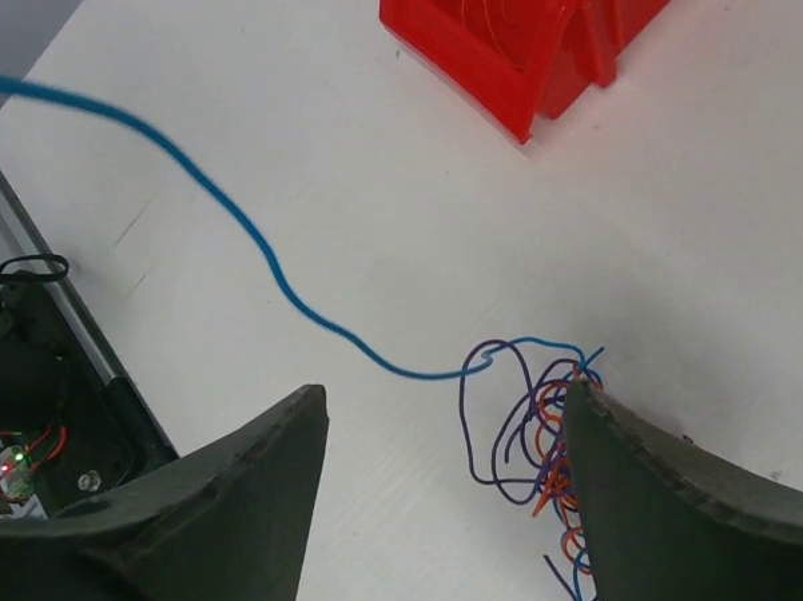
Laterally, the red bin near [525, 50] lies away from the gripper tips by 0.037 meters to the right.
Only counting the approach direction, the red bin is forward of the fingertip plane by 0.190 meters.
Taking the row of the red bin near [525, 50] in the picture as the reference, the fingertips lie below it.
